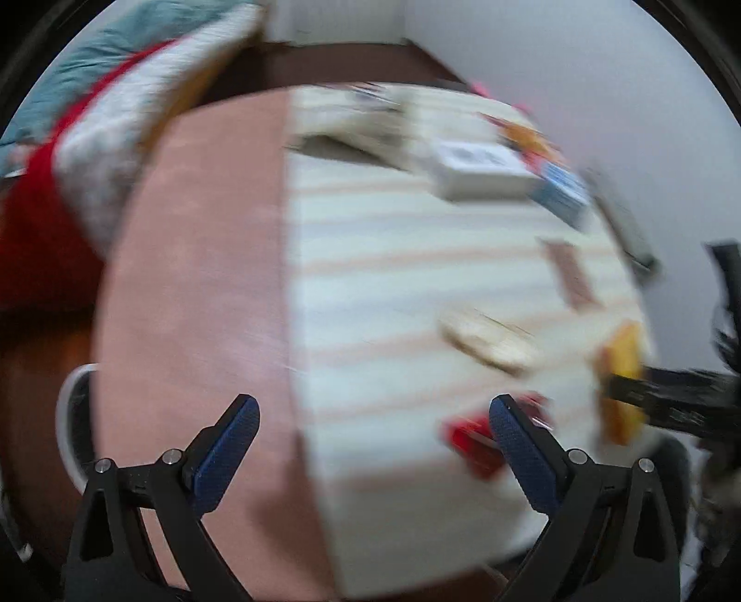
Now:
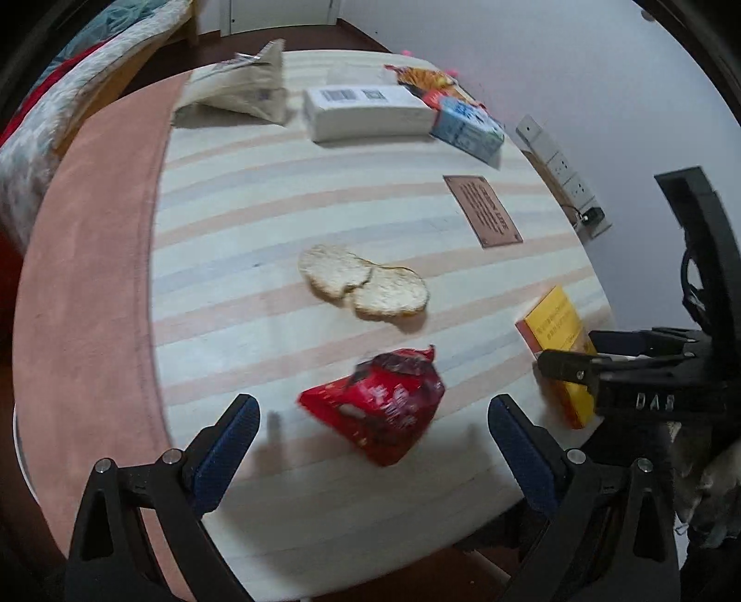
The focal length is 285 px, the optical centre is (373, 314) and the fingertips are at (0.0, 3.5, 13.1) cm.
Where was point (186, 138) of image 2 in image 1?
[314, 168]
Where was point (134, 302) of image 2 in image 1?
[279, 327]
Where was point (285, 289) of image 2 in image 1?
[425, 335]
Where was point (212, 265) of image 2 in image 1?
[361, 304]
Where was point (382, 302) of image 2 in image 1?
[503, 354]
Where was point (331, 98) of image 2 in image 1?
[459, 158]
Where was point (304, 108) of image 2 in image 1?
[428, 161]
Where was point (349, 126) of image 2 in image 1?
[472, 186]
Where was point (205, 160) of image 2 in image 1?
[337, 196]
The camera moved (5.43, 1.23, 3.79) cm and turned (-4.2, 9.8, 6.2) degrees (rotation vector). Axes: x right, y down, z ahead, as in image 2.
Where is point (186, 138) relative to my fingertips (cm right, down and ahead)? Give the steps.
In image 1: (314, 168)
Lens distortion: too large to triangulate
Estimated depth ≈ 17.9 cm
Right of the camera ≈ -16.9 cm
Down from the camera ≈ -15.9 cm
From the fingertips = (right, down, depth) − fingertips = (-16.9, -15.9, 17.9) − (0.0, 3.5, 13.1) = (-16.9, -19.4, 4.8) cm
Between the fingers? no
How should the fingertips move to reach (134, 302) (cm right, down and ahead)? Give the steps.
In image 1: (279, 327)
Lens distortion: too large to triangulate
Estimated depth ≈ 13.3 cm
Right of the camera ≈ -15.1 cm
Down from the camera ≈ -0.8 cm
From the fingertips = (right, down, depth) − fingertips = (-15.1, -0.8, 13.3) − (0.0, 3.5, 13.1) = (-15.1, -4.3, 0.2) cm
Between the fingers? no
